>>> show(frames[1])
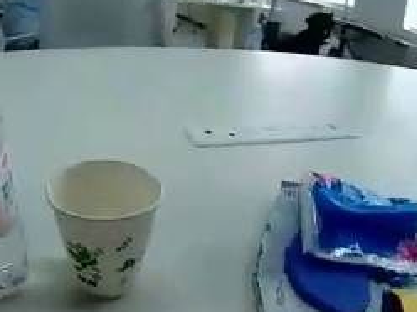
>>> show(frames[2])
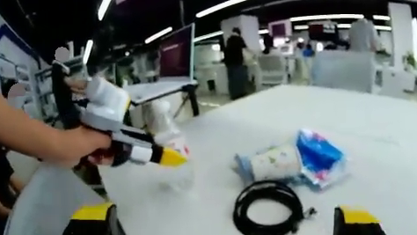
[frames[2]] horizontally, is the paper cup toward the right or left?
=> right
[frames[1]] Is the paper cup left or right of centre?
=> left
